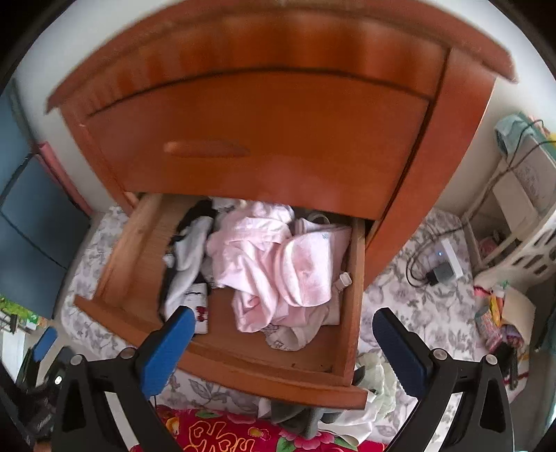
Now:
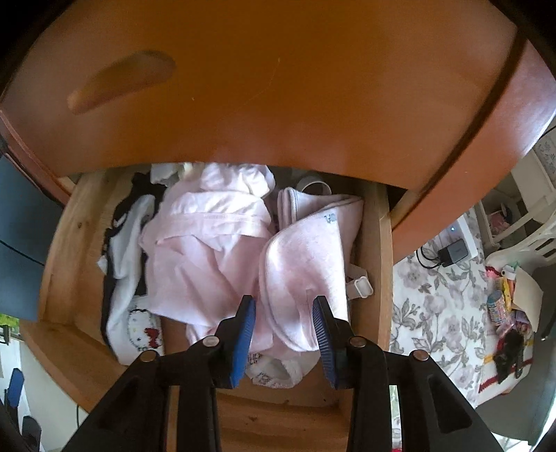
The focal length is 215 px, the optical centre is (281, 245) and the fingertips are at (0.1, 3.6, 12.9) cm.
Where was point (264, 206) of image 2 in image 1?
[288, 228]
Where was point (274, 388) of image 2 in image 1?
[285, 351]
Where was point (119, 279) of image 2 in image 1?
[181, 270]
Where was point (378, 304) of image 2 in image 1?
[353, 293]
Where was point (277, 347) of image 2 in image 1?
[290, 317]
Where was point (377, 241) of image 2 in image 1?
[355, 253]
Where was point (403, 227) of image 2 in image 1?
[373, 246]
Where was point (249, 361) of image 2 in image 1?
[270, 331]
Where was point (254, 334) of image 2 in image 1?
[277, 303]
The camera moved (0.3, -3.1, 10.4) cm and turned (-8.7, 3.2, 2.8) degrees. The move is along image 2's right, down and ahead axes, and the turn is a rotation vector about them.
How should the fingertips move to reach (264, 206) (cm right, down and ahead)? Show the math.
Match in image 1: (288, 228)
Lens distortion: too large to triangulate
Depth by eye ≈ 13.9 cm
Right of the camera = (x - centre x) · depth / focal length = (264 - 281) · 13.9 / 215 = -1.1 cm
Down from the camera = (y - centre y) · depth / focal length = (206 - 245) · 13.9 / 215 = -2.5 cm
Offset = (right, down, depth) - fingertips = (-1.1, -2.5, 13.9) - (0.1, 3.6, 12.9) = (-1.2, -6.1, 1.0) cm
Would the fingertips close on that exact spot? no
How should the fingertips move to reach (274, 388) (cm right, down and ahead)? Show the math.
Match in image 1: (285, 351)
Lens distortion: too large to triangulate
Depth by eye ≈ 16.2 cm
Right of the camera ≈ -0.6 cm
Down from the camera ≈ 13.0 cm
Offset = (right, down, depth) - fingertips = (-0.6, 13.0, 16.2) - (0.1, 3.6, 12.9) = (-0.7, 9.4, 3.3) cm
Would the fingertips close on that exact spot? no
